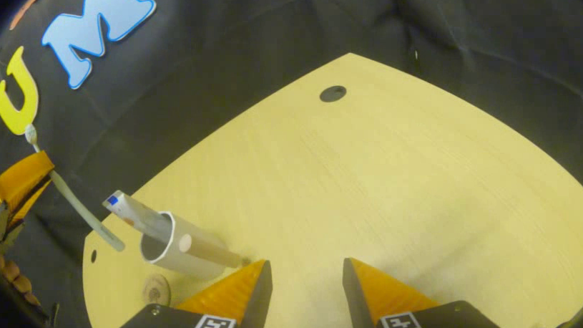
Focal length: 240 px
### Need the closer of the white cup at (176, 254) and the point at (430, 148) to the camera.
the white cup at (176, 254)

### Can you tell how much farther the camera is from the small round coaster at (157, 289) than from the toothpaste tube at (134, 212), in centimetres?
7 cm

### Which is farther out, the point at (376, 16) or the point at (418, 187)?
the point at (376, 16)

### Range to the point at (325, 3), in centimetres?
50 cm

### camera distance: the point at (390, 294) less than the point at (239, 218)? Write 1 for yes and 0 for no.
1

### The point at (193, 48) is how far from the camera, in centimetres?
47 cm

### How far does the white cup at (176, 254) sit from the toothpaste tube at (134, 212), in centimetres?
8 cm

